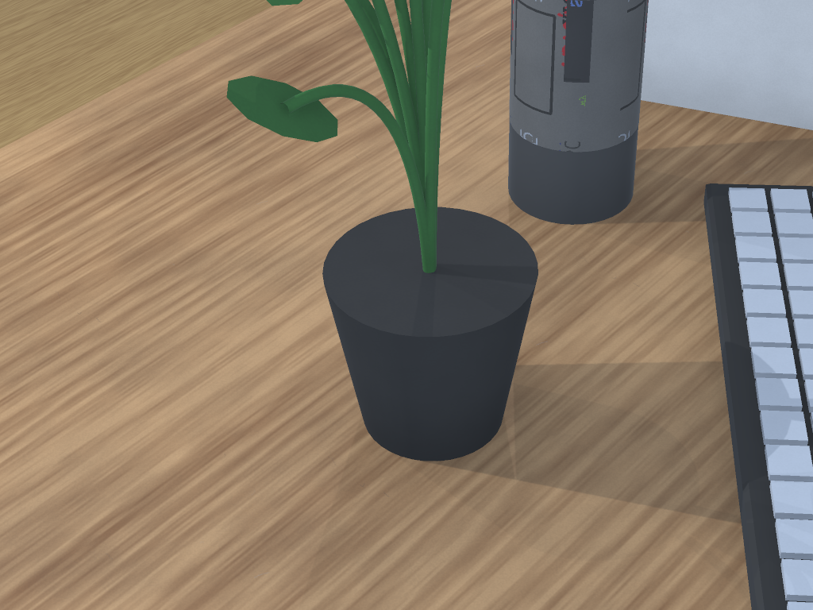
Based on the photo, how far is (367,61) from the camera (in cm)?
84.1

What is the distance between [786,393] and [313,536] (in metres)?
0.19

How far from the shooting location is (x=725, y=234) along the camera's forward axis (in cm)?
68.3

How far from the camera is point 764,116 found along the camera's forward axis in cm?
78.0

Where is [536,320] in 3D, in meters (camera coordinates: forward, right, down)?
(0.661, 0.056, 0.007)

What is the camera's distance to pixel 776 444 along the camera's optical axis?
0.58 meters

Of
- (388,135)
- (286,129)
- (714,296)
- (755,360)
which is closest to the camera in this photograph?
(286,129)

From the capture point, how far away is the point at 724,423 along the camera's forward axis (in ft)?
1.99

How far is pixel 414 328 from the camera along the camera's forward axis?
54.5cm

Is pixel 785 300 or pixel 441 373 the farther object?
pixel 785 300

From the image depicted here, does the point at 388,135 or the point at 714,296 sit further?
the point at 388,135

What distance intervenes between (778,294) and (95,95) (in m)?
1.72

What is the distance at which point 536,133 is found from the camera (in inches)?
27.29

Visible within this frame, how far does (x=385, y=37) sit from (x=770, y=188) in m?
0.27

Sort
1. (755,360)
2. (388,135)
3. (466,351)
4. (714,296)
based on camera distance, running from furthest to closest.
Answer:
(388,135)
(714,296)
(755,360)
(466,351)

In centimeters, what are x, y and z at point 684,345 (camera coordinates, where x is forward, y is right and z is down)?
(64.5, 11.7, 1.7)

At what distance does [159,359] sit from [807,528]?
0.895 feet

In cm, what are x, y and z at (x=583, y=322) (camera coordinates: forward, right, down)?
(65.9, 7.6, 0.8)

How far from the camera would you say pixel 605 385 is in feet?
2.06

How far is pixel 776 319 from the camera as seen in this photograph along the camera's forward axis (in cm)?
63.0

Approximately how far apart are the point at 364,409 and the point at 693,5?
295 mm

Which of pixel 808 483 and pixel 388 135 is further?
pixel 388 135

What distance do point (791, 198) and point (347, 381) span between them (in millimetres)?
224
